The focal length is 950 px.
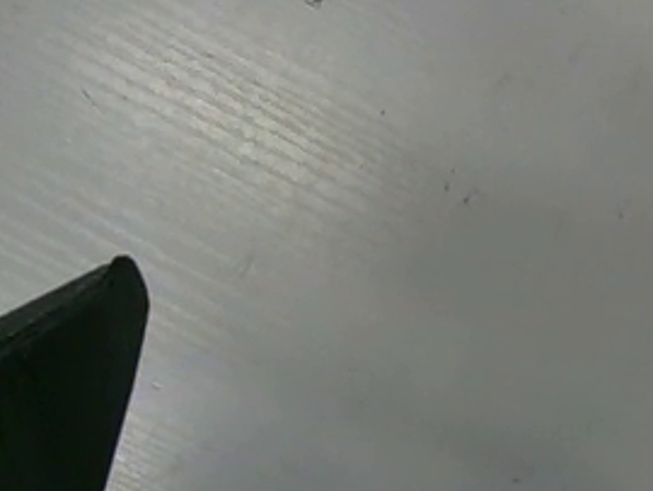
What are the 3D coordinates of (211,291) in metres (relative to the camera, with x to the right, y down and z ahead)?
(-0.033, 0.013, 0.290)

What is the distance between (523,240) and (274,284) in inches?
3.08

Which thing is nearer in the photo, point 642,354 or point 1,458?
point 1,458

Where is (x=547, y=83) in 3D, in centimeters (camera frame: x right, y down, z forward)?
(7.1, -5.2, 29.5)

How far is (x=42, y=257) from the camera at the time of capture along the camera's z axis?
0.288 metres

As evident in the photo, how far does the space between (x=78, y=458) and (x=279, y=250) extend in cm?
16.2

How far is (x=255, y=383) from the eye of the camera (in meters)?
0.290

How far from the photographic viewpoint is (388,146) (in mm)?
293

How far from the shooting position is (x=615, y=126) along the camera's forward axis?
296 mm

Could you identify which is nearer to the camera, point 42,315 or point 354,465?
point 42,315

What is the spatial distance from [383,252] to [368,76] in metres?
0.055

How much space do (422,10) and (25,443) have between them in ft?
0.697

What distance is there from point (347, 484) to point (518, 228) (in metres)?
0.094

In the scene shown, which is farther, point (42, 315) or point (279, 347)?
point (279, 347)

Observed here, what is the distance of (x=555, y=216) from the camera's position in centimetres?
29.5

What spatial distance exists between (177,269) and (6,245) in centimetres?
4.9

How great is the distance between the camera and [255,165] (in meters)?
0.291

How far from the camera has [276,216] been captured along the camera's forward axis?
0.291 m

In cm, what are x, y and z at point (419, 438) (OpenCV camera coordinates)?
(2.9, 5.9, 29.1)

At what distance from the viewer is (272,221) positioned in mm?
291

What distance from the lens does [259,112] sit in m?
0.291
